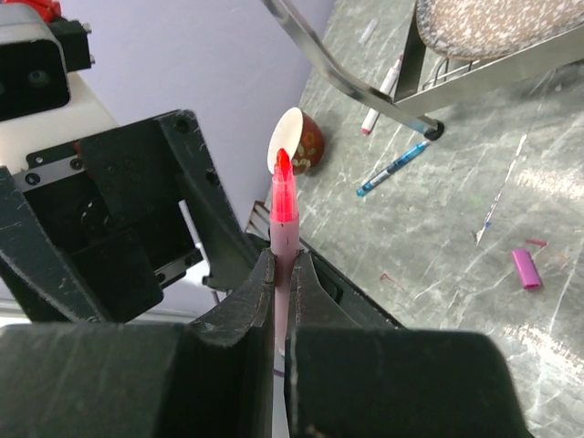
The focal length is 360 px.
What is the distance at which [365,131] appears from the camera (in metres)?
0.51

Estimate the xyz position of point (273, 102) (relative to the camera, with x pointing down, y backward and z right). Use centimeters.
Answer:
(-24.0, -75.2, -5.4)

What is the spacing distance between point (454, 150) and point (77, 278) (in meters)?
0.35

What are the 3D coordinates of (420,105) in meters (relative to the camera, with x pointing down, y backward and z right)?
(-0.107, -0.343, 0.117)

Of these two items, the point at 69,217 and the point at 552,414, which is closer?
the point at 69,217

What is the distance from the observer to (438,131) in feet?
1.28

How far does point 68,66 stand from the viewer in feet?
0.56

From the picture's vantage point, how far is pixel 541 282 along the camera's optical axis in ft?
0.89

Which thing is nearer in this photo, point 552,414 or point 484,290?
point 552,414

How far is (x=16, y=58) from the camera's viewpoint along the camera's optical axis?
0.489ft

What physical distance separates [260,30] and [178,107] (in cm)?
22.1

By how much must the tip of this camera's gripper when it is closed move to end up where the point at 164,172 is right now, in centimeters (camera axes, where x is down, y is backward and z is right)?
(-4.4, -5.0, -6.9)

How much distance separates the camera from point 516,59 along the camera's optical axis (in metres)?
0.26

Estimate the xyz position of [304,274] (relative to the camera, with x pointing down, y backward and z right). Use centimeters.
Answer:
(1.8, -11.5, 0.2)

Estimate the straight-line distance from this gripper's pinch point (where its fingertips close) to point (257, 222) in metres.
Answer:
0.64

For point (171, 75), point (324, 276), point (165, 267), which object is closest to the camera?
point (165, 267)

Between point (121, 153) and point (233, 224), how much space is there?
6.9 cm

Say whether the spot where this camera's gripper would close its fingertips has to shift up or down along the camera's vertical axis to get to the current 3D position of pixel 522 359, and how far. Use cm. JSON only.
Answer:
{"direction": "down", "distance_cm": 9.0}

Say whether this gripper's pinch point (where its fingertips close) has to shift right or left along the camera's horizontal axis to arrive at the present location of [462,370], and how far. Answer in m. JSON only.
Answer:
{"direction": "right", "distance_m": 0.020}

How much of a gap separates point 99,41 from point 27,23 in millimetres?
557

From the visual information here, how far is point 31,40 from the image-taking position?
0.482 ft

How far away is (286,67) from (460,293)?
58.6cm

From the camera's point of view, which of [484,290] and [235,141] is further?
[235,141]

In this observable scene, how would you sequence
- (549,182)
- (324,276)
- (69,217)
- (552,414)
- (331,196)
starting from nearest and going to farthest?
1. (69,217)
2. (552,414)
3. (549,182)
4. (324,276)
5. (331,196)

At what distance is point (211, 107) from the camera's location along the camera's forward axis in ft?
2.32

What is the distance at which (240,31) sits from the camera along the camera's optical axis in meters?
0.69

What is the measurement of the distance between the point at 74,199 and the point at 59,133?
34mm
